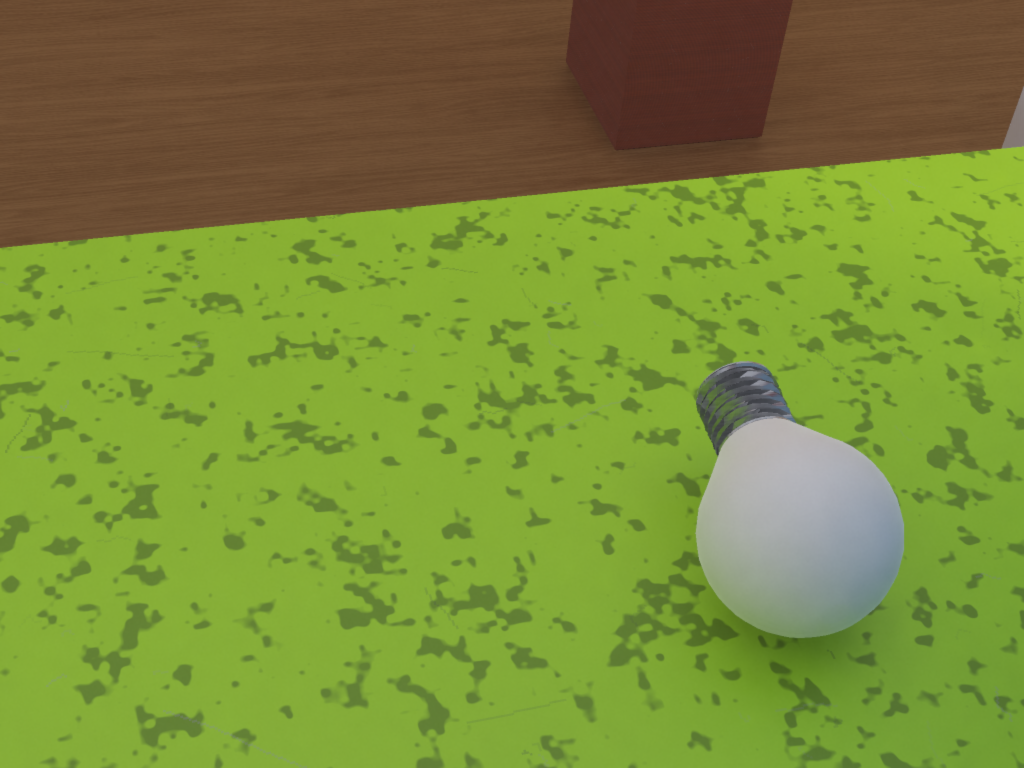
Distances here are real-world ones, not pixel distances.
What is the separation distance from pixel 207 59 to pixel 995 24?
127.0 centimetres

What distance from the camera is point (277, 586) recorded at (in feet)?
1.400

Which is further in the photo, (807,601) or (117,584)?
(117,584)

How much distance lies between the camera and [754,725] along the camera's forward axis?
1.329ft

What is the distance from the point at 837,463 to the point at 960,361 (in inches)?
5.69

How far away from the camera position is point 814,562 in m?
0.391

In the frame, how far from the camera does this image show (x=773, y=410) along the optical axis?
1.437ft

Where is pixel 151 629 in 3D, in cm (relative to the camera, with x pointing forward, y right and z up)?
(41.2, -9.9, -6.8)

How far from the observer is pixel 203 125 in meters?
2.060

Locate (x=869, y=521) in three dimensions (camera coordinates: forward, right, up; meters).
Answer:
(0.395, 0.094, -0.036)

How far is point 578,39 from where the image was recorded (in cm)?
218.1

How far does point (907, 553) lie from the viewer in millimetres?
455

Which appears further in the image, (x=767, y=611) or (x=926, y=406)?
(x=926, y=406)

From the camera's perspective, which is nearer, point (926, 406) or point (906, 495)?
point (906, 495)

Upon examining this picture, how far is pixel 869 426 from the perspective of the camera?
0.495 m

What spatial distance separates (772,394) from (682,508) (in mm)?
46

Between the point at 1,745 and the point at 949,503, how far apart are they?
0.288 metres

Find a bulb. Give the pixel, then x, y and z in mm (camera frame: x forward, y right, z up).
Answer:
(790, 513), at (392, 73, -34)
